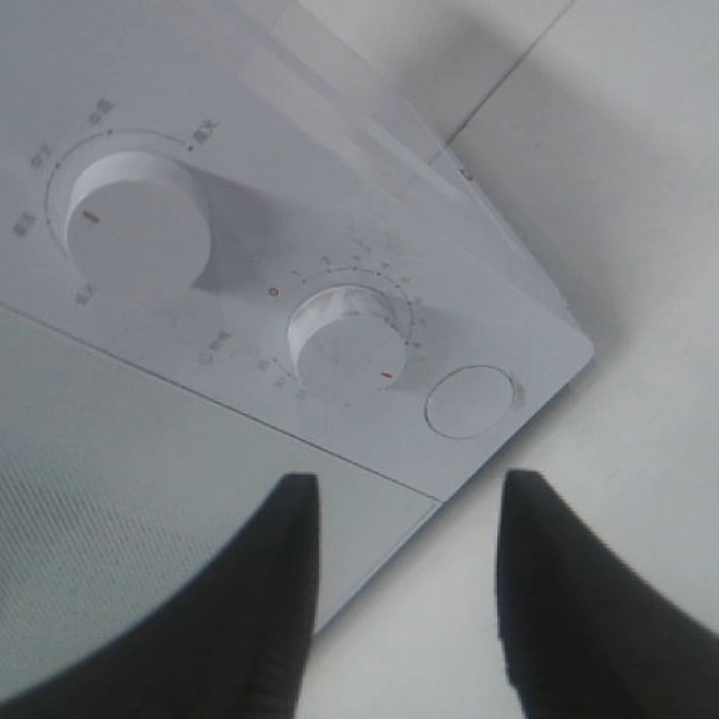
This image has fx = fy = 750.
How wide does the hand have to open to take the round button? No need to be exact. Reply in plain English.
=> Just about 4 centimeters.
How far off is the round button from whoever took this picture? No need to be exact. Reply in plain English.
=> The round button sits about 29 centimeters away.
